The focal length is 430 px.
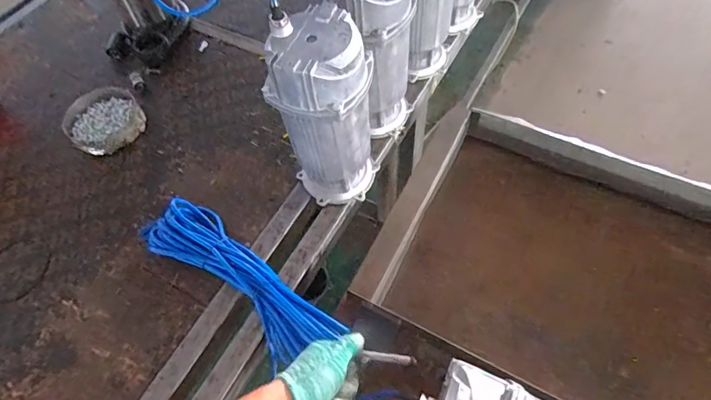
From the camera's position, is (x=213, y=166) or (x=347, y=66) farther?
(x=213, y=166)

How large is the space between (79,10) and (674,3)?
8.377 ft

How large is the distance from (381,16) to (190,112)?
462mm

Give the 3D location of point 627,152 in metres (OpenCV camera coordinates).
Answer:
(1.122, -0.195, 1.785)

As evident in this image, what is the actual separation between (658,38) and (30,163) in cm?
244.4

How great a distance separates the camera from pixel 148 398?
0.59 metres

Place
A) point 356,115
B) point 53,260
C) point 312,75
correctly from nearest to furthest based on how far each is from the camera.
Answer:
point 312,75, point 356,115, point 53,260

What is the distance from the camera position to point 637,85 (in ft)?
6.24

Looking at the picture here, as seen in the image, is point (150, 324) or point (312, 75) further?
point (150, 324)

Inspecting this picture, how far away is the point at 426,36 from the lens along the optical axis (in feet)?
2.53

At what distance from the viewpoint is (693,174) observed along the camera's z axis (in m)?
1.72

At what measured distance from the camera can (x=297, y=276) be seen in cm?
66.7

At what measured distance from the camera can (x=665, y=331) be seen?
74.6cm

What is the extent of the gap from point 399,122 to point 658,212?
481mm

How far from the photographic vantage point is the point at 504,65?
6.468ft

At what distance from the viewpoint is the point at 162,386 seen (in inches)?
23.74

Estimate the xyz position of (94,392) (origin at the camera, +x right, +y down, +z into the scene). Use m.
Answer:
(-0.371, 0.272, 0.603)

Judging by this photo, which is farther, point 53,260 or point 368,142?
point 53,260

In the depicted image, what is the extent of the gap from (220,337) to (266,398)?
0.716 ft

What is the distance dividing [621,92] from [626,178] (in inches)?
53.85

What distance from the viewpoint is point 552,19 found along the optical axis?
6.737 feet

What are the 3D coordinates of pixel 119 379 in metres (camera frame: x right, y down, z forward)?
(-0.335, 0.254, 0.602)

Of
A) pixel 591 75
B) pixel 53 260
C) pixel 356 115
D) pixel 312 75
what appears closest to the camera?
pixel 312 75
